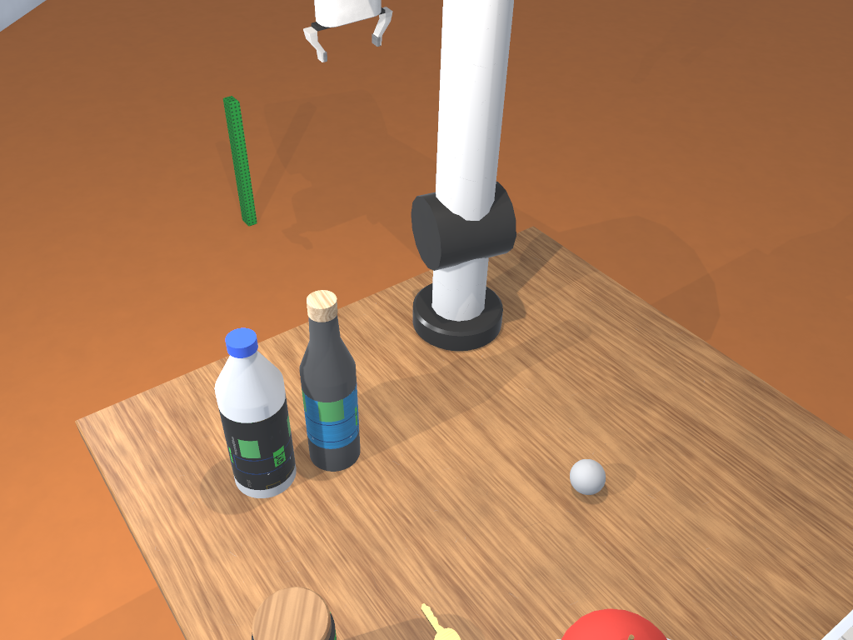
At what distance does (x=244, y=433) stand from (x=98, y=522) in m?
0.98

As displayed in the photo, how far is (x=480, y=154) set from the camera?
0.88 m

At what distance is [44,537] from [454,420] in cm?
105.2

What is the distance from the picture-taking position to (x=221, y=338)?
2.02 meters

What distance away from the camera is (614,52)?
3.60 m

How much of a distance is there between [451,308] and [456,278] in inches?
2.02

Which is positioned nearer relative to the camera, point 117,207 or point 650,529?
point 650,529

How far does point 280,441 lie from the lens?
2.670 ft

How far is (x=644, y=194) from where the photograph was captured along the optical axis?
8.590 feet

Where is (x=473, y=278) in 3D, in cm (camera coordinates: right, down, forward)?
(6.1, -5.4, 99.9)

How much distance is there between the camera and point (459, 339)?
102.8 centimetres

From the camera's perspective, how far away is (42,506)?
5.264 feet

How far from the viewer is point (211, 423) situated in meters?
0.94

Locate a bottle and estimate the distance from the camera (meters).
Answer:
(329, 388), 0.798 meters

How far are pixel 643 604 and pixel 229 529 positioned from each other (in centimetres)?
43.7

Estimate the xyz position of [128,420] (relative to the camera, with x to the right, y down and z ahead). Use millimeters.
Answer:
(-365, 123, 939)

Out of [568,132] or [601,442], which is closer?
[601,442]

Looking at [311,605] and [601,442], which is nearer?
[311,605]
